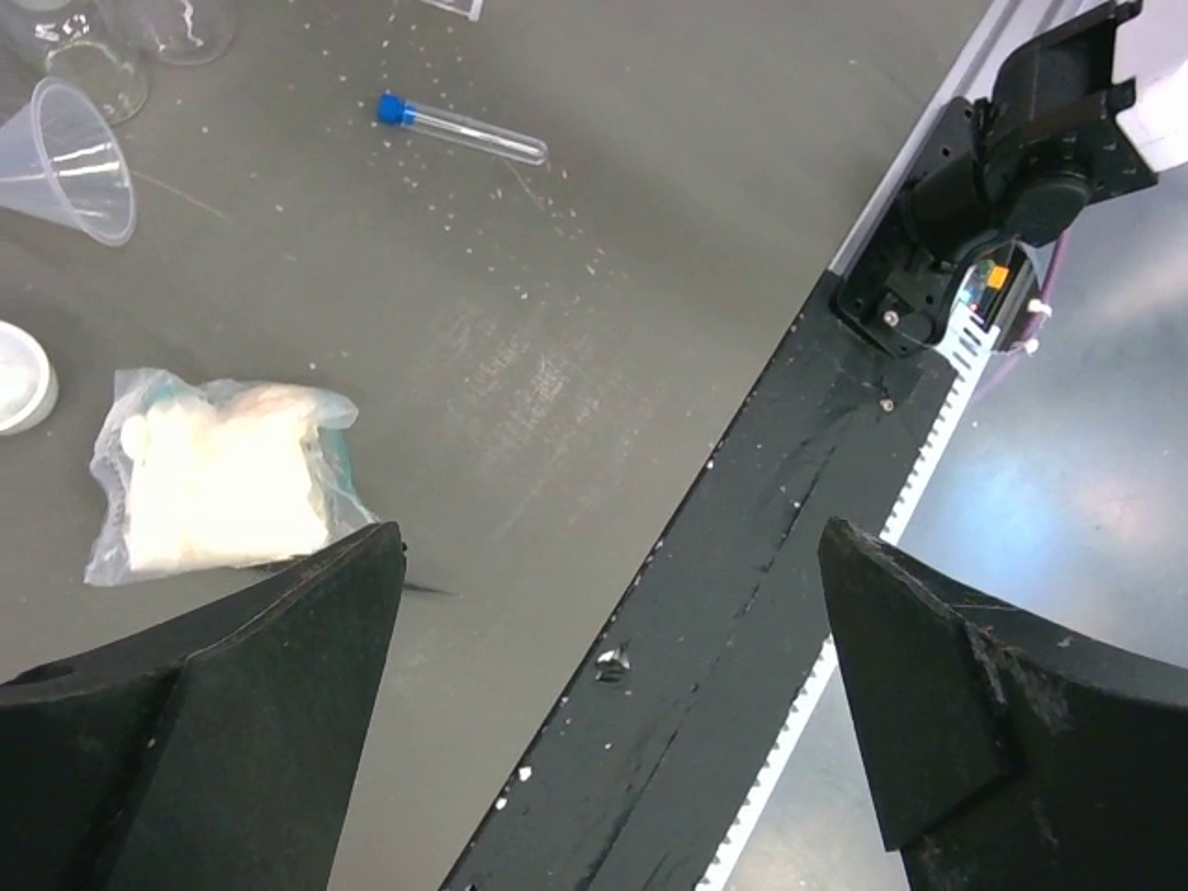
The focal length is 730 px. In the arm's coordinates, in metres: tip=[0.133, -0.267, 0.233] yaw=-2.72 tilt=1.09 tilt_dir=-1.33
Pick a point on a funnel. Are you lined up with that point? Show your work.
Funnel: at (64, 171)
Where the gripper would land if lowered straight down: (463, 564)
Error right in the image ≈ -0.169 m
Error up in the image ≈ 0.149 m
Image right, in the arm's axes = (cos(yaw), sin(yaw)) = (cos(-2.72), sin(-2.72)) = (-0.912, -0.409)
Image up, in the arm's axes = (-sin(yaw), cos(yaw)) = (0.409, -0.912)
Move = error right · image right + error up · image up = -0.169 · (-0.912, -0.409) + 0.149 · (0.409, -0.912) = (0.215, -0.067) m
New position = tip + move = (0.133, -0.267) + (0.215, -0.067) = (0.348, -0.334) m
Distance to move = √(0.215² + (-0.067)²) = 0.225 m
Lined up (within 0.02 m)? 0.225 ≥ 0.02, so no
